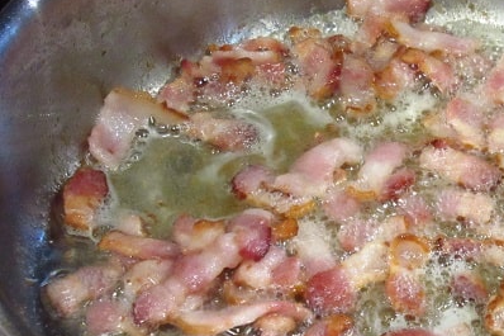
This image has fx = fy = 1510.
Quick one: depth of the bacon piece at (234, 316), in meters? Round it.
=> 0.54 meters
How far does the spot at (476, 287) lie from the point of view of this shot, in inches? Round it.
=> 22 inches
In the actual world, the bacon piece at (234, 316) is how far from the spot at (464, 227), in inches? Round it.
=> 4 inches
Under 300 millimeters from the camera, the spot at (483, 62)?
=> no
